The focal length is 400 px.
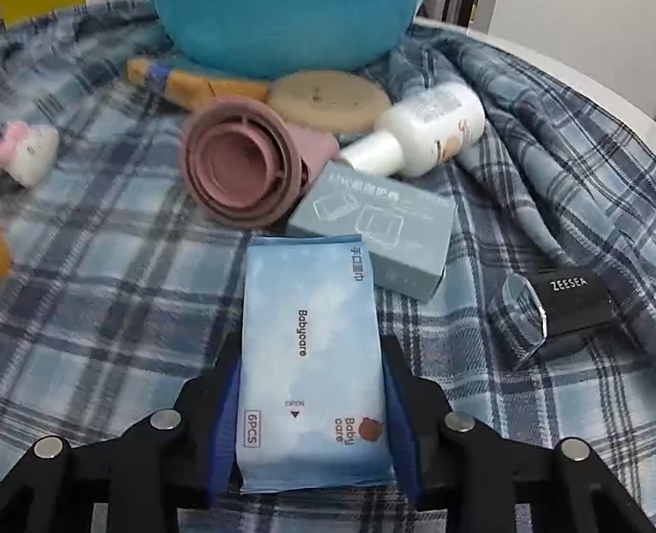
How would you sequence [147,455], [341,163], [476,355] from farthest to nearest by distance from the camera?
[341,163] > [476,355] > [147,455]

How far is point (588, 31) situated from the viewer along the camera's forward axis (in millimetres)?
1162

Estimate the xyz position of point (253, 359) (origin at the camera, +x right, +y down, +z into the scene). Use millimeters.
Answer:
(-21, 26, 109)

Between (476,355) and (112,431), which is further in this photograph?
(476,355)

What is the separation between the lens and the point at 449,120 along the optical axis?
0.189 metres

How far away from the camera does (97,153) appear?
20.2cm

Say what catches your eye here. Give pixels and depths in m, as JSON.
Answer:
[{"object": "cloth", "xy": [81, 302], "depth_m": 0.141}]

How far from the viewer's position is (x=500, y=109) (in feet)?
0.825

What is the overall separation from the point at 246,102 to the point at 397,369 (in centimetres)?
11.6

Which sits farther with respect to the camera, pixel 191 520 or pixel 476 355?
pixel 476 355

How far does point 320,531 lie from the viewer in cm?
10.0

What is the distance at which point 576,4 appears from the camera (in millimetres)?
1096

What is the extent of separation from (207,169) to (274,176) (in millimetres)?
32

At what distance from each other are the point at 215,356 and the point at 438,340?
0.275 feet

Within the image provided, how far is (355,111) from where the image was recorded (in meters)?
0.228

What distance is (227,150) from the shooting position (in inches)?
6.34

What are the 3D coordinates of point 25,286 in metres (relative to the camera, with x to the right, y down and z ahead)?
(-0.133, 0.011, 0.140)

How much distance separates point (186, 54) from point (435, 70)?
20.2 centimetres
